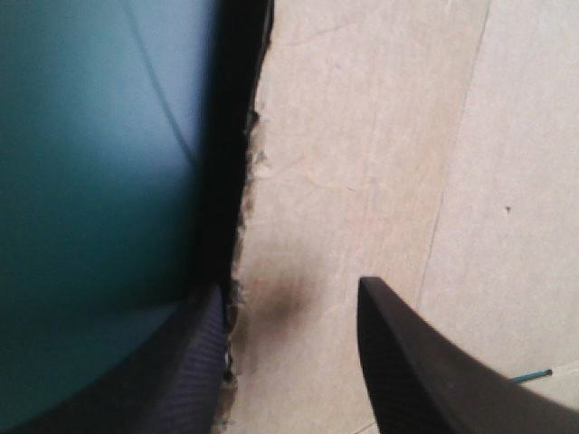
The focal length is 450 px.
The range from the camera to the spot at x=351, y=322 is 14.7 cm.
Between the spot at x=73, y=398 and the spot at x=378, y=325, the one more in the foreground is the spot at x=73, y=398.
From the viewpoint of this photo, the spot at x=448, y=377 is 7.1 cm away.
